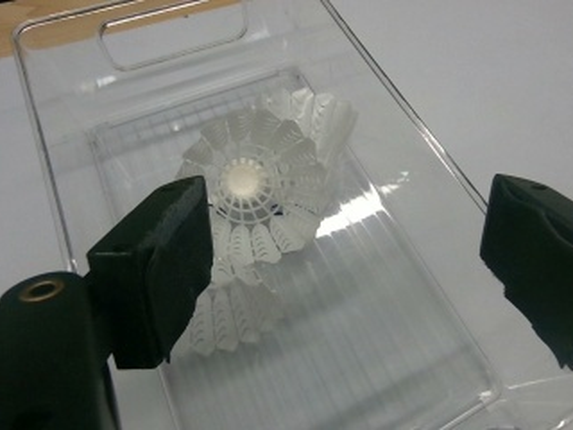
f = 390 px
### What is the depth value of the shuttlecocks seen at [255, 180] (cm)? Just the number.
20.2

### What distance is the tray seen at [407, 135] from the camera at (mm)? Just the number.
266

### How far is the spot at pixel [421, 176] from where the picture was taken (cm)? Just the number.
25.0

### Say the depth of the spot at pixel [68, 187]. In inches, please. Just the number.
9.9

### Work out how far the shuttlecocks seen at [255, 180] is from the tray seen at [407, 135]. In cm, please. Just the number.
12.5

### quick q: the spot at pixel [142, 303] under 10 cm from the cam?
Yep

